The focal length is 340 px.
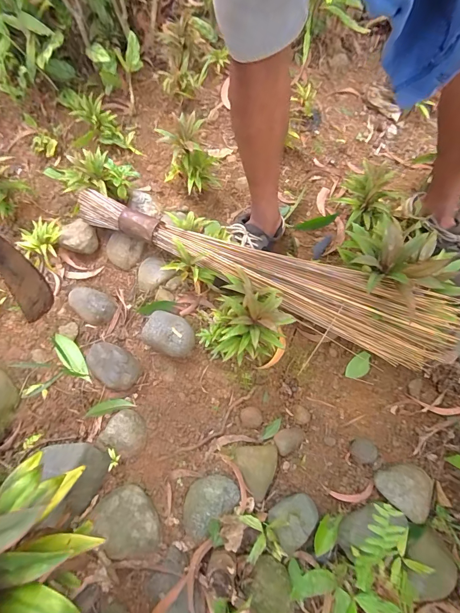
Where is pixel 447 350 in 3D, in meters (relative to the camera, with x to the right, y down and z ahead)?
(0.360, 0.072, 0.565)

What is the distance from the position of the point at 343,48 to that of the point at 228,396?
3.458ft

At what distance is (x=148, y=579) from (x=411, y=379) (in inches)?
22.71

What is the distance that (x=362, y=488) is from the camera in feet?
2.003

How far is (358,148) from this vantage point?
0.878 meters

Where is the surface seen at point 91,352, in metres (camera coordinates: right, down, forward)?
(-0.263, 0.087, 0.652)

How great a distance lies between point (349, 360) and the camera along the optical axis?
0.687 m

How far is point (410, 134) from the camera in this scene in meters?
0.889

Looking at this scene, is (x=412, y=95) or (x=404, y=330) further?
(x=404, y=330)

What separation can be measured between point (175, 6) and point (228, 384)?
3.737ft

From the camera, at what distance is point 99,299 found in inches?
27.84

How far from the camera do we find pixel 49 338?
0.707 metres

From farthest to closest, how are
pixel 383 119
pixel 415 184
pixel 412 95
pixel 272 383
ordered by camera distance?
1. pixel 383 119
2. pixel 415 184
3. pixel 272 383
4. pixel 412 95

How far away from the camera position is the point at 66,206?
0.867 m

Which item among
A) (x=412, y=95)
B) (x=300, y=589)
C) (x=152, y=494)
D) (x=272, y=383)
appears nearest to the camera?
(x=412, y=95)

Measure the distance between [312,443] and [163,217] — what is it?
22.90 inches

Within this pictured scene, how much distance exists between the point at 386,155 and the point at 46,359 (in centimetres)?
91.5

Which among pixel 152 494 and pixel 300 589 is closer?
pixel 300 589

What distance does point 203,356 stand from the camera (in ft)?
2.216

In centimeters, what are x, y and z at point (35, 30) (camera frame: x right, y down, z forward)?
(-47.9, -68.0, 84.2)

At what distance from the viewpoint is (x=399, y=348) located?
57.7 cm

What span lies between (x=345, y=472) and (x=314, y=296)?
0.330m
